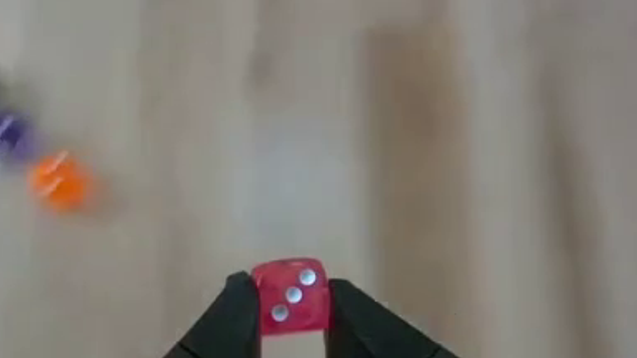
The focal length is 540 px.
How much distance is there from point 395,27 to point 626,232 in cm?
11.9

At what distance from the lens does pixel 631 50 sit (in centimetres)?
24.7

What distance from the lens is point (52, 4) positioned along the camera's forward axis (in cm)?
20.5

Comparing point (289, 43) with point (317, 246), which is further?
point (289, 43)

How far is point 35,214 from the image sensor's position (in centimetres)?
17.7

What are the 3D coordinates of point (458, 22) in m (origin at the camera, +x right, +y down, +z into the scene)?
(0.057, -0.064, 0.236)

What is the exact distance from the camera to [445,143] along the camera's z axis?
0.217m

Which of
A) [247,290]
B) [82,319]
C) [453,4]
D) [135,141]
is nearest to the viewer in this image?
[247,290]

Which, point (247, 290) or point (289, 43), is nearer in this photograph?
point (247, 290)

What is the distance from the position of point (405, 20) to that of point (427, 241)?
92 mm

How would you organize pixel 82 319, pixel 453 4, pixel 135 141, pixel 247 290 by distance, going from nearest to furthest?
pixel 247 290, pixel 82 319, pixel 135 141, pixel 453 4

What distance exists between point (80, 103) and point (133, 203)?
0.145ft

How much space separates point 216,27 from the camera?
0.705 feet

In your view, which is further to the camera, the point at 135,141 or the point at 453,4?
the point at 453,4

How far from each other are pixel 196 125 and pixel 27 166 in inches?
2.49

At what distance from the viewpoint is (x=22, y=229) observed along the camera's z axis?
0.175m

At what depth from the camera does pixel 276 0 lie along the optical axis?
224mm

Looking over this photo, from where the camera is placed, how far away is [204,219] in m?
0.189

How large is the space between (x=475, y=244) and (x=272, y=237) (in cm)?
7.5

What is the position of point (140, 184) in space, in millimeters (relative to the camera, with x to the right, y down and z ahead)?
(-65, 2, 188)

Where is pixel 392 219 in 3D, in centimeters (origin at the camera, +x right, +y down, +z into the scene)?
(2.6, 1.5, 20.3)

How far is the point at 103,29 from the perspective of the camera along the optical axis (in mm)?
205

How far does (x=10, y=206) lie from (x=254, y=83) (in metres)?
0.101
